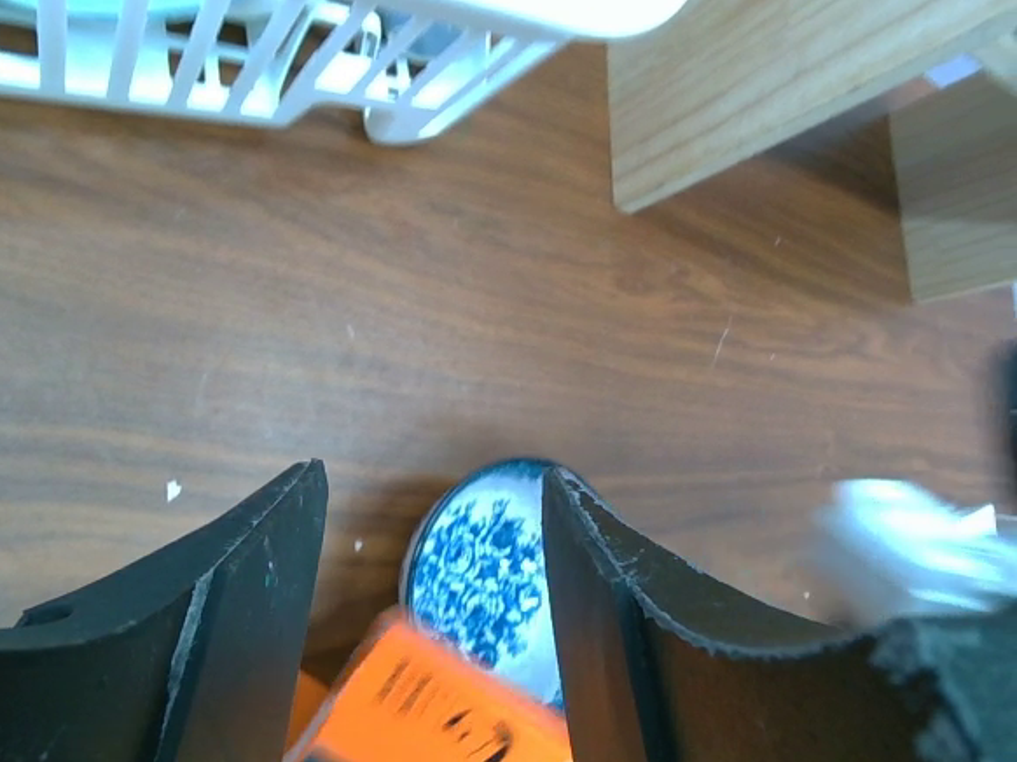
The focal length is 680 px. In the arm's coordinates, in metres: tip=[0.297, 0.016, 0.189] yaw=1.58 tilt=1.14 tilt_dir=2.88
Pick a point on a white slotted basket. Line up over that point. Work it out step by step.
White slotted basket: pixel (276, 28)
Spot straight below the gripper: (243, 498)
Error right in the picture ~ -0.026 m, after correcting for the viewing angle (in raw pixels, the point is right of the landing spot)
Error up in the picture ~ 0.152 m
Picture right, in the arm's axes = (cos(yaw), sin(yaw)) = (cos(1.58), sin(1.58)) = (-0.009, 1.000)
Picture up, in the arm's axes = (-sin(yaw), cos(yaw)) = (-1.000, -0.009)
Move = error right * picture right + error up * picture up = -0.026 * (-0.009, 1.000) + 0.152 * (-1.000, -0.009) = (-0.152, -0.027) m
Target = tip + move = (0.297, 0.016) + (-0.152, -0.027) = (0.145, -0.011) m
Length of the move = sqrt((-0.152)**2 + (-0.027)**2) = 0.154 m
Lined up before moving (within 0.02 m)? 0.154 >= 0.02, so no
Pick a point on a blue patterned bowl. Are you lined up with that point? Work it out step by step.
Blue patterned bowl: pixel (476, 579)
Spot straight below the gripper: (243, 498)
Error right in the picture ~ 0.114 m
Error up in the picture ~ -0.037 m
Picture right, in the arm's axes = (cos(yaw), sin(yaw)) = (cos(1.58), sin(1.58)) = (-0.009, 1.000)
Picture up, in the arm's axes = (-sin(yaw), cos(yaw)) = (-1.000, -0.009)
Move = error right * picture right + error up * picture up = 0.114 * (-0.009, 1.000) + (-0.037) * (-1.000, -0.009) = (0.036, 0.114) m
Target = tip + move = (0.297, 0.016) + (0.036, 0.114) = (0.333, 0.130) m
Length of the move = sqrt(0.036**2 + 0.114**2) = 0.120 m
Lined up (within 0.02 m)? 0.120 >= 0.02, so no
